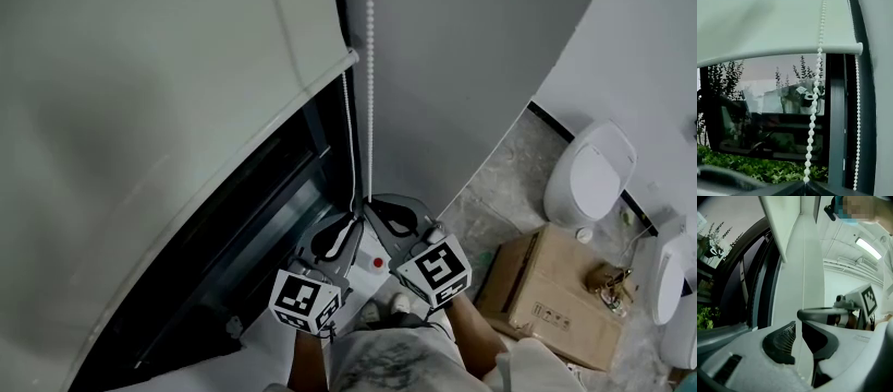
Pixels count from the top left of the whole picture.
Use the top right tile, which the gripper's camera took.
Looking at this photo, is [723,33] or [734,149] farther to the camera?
[734,149]

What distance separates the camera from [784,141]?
57.6 cm

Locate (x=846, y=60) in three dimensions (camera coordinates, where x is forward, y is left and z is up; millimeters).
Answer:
(285, -117, 91)

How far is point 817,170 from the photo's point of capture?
25.08 inches

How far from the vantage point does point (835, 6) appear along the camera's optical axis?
0.244 metres

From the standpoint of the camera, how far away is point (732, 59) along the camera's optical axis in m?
0.246

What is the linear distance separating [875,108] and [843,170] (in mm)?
132

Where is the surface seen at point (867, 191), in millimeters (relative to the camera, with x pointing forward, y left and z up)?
(161, -121, -155)

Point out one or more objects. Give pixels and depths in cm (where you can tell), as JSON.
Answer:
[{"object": "roller blind", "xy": [757, 7], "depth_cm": 28.5}, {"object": "bead chain", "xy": [815, 76]}]

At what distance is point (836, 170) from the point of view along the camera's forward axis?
0.215 meters

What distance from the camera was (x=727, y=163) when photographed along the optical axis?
730 millimetres

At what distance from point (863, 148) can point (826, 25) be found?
22.9cm

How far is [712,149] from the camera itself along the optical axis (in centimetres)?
64.2

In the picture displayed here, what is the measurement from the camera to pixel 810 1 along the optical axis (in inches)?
10.25

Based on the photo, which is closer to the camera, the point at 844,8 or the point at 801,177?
the point at 844,8

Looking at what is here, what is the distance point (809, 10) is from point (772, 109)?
42.3cm

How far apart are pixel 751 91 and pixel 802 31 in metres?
0.430

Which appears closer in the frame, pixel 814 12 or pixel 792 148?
pixel 814 12
